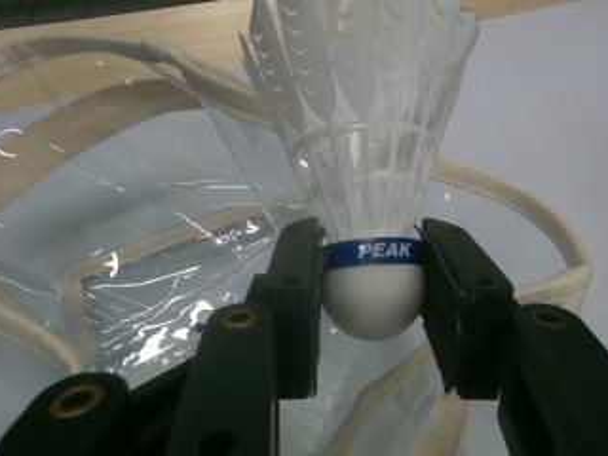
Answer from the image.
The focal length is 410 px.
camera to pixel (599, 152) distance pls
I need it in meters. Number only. 0.410
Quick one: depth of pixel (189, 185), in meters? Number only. 0.319
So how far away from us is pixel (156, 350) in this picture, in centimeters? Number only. 27.6
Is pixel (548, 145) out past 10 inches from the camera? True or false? true
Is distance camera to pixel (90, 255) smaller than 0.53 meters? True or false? true
